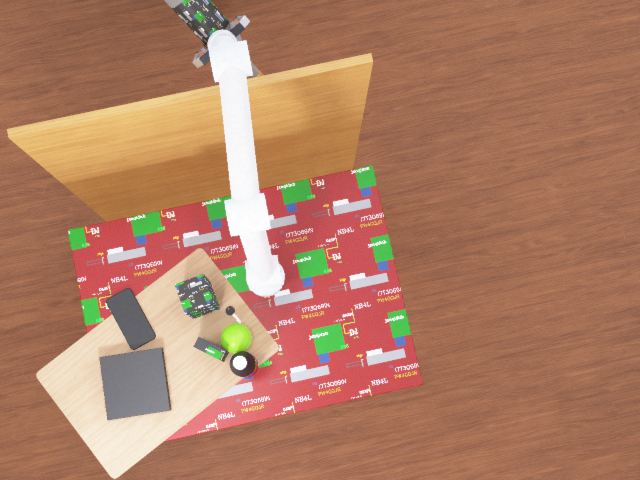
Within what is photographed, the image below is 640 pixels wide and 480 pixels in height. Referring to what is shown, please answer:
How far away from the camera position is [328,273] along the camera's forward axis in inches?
104.27

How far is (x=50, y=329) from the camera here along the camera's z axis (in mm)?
3497

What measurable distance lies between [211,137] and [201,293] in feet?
1.39

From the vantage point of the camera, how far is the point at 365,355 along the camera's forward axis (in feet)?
8.59

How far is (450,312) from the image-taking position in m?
3.52

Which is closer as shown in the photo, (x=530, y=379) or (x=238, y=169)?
(x=238, y=169)

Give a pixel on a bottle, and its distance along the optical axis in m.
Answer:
(243,364), 2.383 m

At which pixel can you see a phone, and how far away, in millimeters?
[131,318], 2618 millimeters

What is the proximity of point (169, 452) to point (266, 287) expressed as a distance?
1.08 meters

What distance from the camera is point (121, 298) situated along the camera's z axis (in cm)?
262.5

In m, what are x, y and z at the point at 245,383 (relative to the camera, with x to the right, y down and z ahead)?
(-0.184, 0.354, 2.607)

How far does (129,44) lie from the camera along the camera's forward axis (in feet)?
11.95

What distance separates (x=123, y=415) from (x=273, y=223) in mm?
599

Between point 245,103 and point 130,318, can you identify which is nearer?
point 245,103

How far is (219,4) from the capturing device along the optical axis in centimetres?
366.5

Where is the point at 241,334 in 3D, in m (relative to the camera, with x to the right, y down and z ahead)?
(-0.190, 0.229, 2.558)

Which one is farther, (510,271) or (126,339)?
(510,271)

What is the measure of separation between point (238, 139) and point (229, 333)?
0.63m

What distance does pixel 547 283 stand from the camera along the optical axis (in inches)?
139.14
